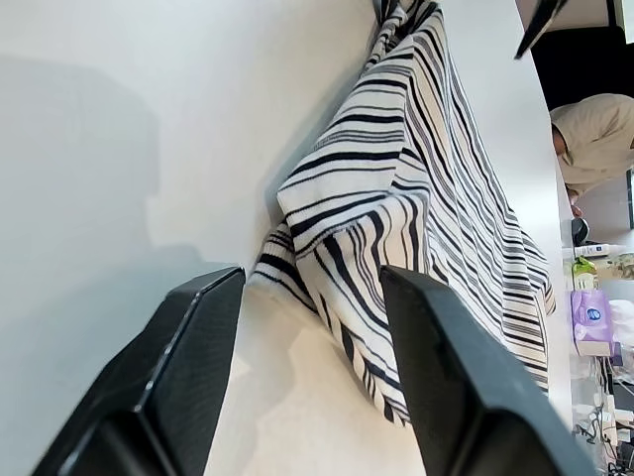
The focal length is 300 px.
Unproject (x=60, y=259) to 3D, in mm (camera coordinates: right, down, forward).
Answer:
(-67, 1, 79)

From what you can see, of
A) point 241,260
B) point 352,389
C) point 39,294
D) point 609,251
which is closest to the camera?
point 39,294

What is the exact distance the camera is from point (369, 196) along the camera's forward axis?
13.0 cm

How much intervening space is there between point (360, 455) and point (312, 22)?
0.731ft

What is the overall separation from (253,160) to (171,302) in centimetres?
7.1

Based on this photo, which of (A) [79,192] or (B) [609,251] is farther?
(B) [609,251]

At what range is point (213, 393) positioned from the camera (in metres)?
0.077

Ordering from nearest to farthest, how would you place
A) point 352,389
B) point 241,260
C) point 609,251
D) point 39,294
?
1. point 39,294
2. point 241,260
3. point 352,389
4. point 609,251

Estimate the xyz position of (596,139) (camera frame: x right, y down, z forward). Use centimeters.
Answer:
(113.1, -46.9, 119.5)

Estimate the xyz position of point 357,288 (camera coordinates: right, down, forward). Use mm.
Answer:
(17, 13, 124)

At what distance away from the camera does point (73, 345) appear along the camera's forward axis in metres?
0.079

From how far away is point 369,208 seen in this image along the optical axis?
12.7cm

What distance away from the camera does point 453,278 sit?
0.711 ft

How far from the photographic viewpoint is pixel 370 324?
13.1 cm

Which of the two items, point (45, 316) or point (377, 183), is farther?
point (377, 183)

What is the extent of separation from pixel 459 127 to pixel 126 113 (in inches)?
10.25

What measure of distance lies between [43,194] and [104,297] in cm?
3.1

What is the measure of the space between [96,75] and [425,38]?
0.178 m

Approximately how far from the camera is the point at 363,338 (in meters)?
0.129

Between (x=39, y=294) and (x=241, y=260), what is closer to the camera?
(x=39, y=294)

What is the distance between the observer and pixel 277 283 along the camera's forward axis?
0.372 feet

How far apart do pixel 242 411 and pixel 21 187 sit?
92 millimetres

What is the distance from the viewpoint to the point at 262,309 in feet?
0.377
